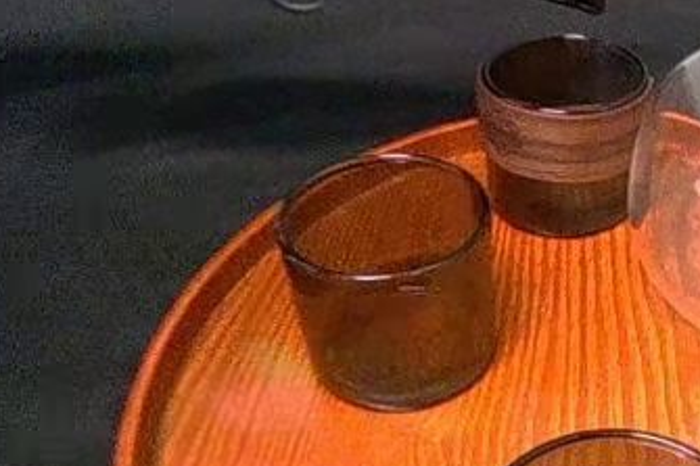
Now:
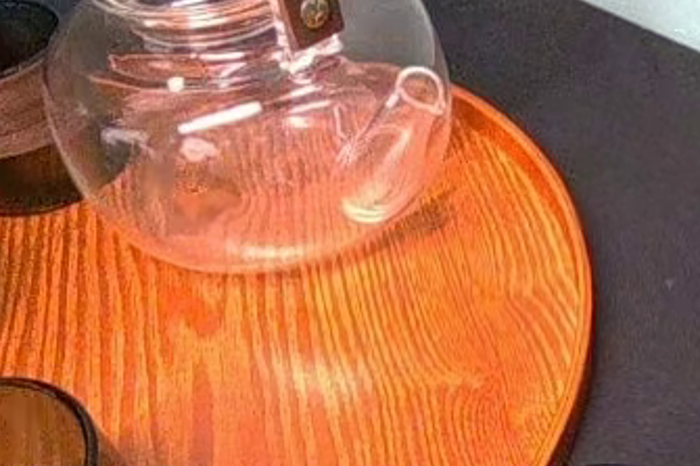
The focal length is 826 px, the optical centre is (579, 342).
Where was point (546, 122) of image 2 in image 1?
out of view
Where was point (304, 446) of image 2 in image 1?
out of view
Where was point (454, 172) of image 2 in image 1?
out of view
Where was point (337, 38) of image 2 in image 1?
out of view
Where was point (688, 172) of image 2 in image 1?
out of view
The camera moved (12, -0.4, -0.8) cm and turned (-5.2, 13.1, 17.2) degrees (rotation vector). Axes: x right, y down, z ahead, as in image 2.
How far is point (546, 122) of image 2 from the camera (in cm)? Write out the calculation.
Same point in image 1: out of view, so can't triangulate
Estimated depth ≈ 37.7 cm
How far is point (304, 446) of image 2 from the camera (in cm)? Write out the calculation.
Same point in image 1: out of view, so can't triangulate
Estimated depth ≈ 25.7 cm
